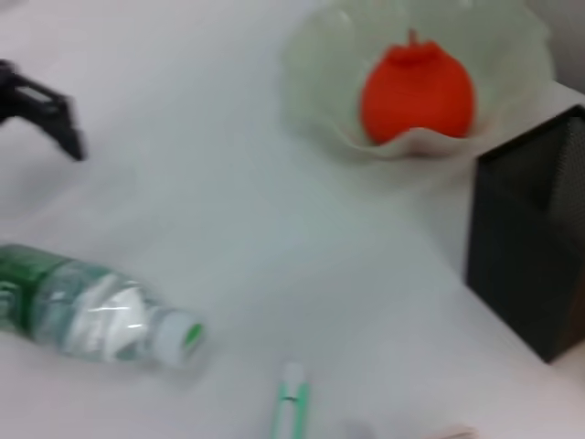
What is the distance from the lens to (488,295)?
341mm

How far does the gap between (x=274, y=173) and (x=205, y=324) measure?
150mm

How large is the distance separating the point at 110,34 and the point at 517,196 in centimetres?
56.6

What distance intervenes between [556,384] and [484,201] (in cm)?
11.2

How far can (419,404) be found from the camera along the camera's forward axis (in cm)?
31.7

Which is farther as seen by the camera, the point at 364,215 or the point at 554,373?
the point at 364,215

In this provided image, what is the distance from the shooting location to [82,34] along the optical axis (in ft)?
2.26

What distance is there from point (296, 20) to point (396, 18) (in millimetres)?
143

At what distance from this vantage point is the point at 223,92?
55.9 cm

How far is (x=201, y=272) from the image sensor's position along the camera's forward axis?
0.41 m

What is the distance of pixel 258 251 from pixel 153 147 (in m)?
0.17

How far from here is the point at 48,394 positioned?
363 mm

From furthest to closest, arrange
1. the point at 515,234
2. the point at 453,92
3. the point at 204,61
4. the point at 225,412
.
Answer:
1. the point at 204,61
2. the point at 453,92
3. the point at 225,412
4. the point at 515,234

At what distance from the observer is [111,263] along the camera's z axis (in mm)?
431

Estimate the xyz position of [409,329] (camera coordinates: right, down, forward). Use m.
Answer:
(0.070, 0.069, 0.349)

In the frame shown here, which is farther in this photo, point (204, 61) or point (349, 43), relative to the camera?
point (204, 61)

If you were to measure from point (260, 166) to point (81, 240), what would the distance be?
0.16 m

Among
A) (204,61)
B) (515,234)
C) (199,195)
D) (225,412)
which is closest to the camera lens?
(515,234)

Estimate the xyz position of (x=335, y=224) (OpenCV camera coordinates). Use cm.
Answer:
(2.8, 0.3, 41.9)

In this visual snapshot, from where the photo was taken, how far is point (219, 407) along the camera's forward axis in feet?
1.10

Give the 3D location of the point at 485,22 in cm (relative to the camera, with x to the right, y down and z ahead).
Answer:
(16.4, -17.4, 48.9)

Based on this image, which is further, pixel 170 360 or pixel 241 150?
pixel 241 150

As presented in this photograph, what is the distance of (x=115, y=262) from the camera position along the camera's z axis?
1.414 feet
